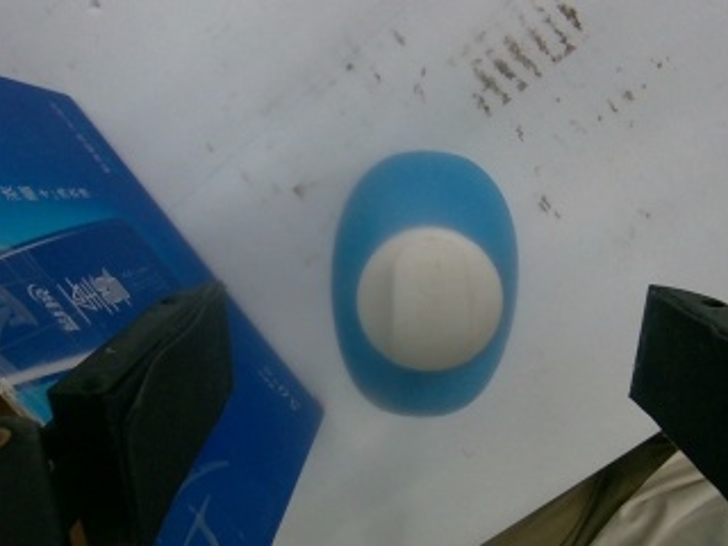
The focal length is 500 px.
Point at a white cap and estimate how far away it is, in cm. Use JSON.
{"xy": [431, 299], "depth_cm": 10.5}
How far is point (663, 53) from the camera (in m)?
0.27
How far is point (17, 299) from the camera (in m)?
0.16
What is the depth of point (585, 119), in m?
0.28
